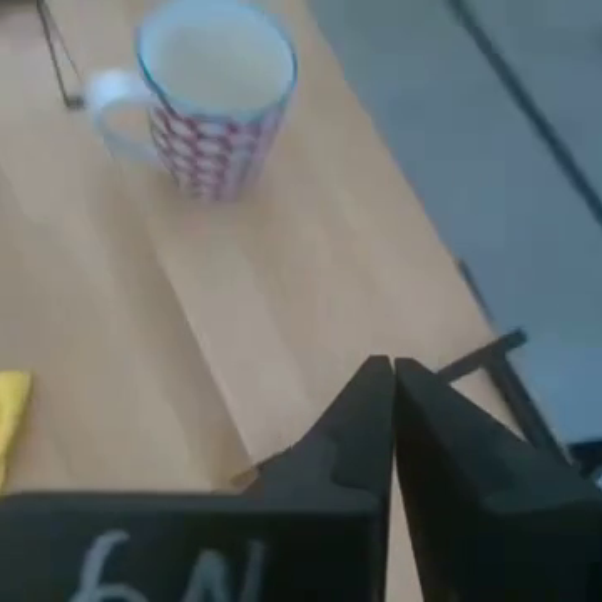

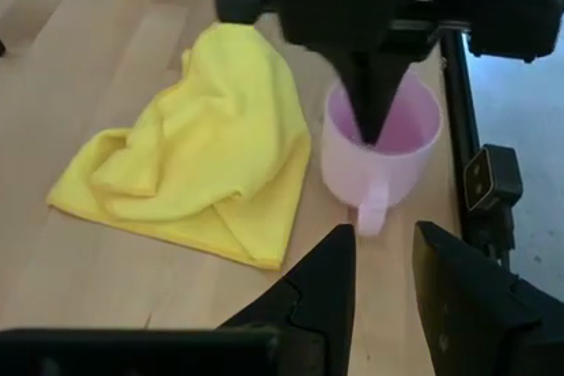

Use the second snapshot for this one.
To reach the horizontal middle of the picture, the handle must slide left.
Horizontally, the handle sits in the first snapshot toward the left.
